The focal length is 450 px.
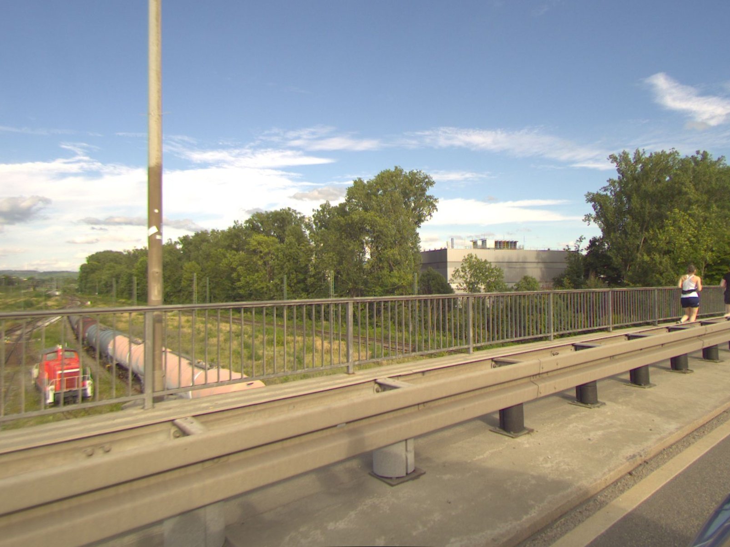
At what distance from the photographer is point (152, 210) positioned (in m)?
4.88

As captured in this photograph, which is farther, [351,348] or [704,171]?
[704,171]

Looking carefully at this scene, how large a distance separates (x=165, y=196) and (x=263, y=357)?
181 ft

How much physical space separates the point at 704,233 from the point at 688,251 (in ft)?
15.0

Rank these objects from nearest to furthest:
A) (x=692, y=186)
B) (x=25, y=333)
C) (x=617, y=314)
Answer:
(x=25, y=333), (x=617, y=314), (x=692, y=186)

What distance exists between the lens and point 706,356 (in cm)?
716

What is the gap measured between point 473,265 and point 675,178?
40471 mm

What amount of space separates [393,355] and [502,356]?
17522 millimetres

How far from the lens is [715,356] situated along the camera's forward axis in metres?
7.01

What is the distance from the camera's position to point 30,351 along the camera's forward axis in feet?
13.1

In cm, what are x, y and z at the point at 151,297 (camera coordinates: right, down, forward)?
(-220, 24, 477)

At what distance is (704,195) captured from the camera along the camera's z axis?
74.8 meters

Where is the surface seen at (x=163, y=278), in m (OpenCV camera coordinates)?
(-2.14, 0.05, 4.89)

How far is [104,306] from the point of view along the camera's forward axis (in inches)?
170

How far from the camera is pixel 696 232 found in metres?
63.5

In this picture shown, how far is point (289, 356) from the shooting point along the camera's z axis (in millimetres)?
58077

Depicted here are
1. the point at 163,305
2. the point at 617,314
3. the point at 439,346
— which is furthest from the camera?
the point at 439,346

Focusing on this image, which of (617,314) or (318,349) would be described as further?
(318,349)

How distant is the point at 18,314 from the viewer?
3.91m

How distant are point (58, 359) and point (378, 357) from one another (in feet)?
98.6

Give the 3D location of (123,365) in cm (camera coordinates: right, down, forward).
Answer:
(-2380, 875, 4562)

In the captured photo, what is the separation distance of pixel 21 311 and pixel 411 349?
63.8 m

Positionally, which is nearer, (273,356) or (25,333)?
(25,333)
